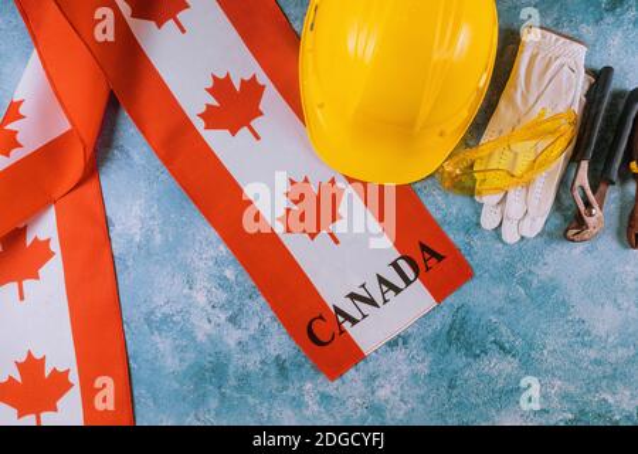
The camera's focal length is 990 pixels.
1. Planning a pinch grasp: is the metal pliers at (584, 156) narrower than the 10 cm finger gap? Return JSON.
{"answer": true}
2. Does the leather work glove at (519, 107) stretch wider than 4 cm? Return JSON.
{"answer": true}
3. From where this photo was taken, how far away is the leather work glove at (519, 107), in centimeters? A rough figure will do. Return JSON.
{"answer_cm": 110}
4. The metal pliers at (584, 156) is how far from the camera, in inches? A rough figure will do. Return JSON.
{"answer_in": 43}
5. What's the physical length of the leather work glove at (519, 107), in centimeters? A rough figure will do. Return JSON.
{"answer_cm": 24}
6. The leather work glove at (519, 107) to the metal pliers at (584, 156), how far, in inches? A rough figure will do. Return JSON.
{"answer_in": 4}
